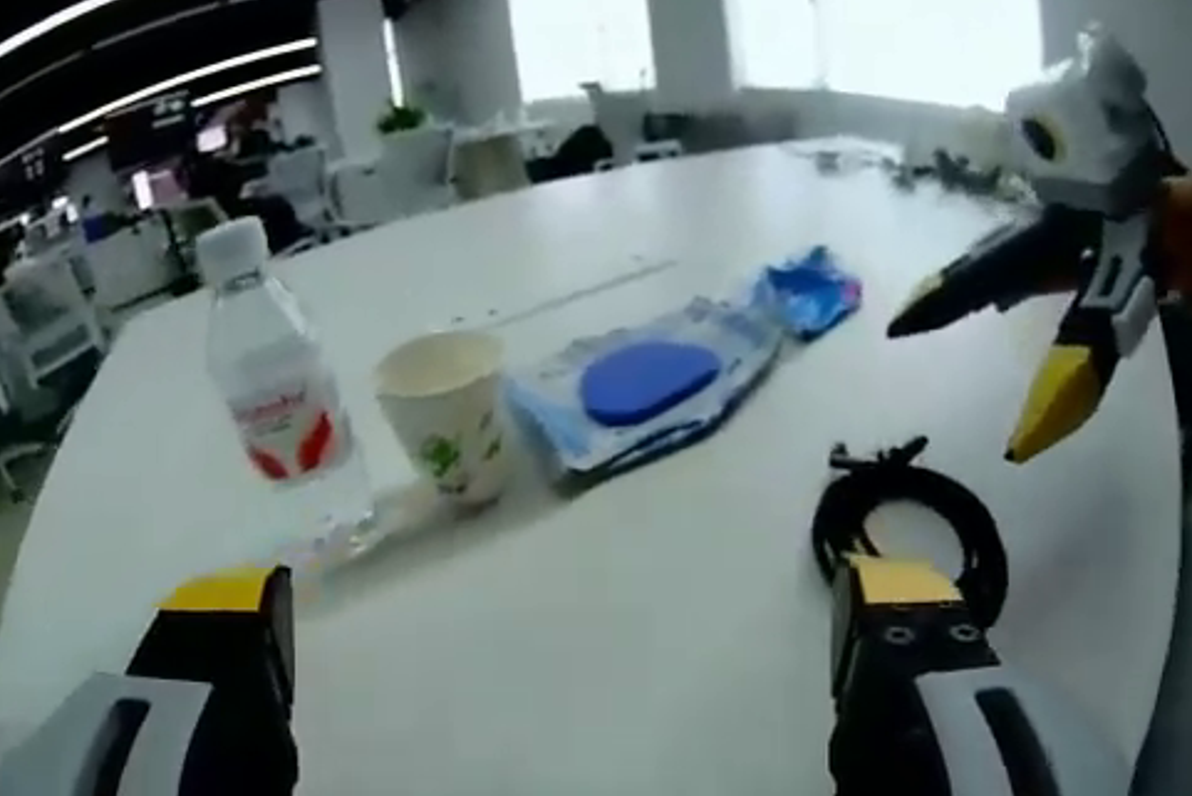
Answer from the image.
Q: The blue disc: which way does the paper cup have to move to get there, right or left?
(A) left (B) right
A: (B) right
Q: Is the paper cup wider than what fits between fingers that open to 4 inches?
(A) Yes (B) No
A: (B) No
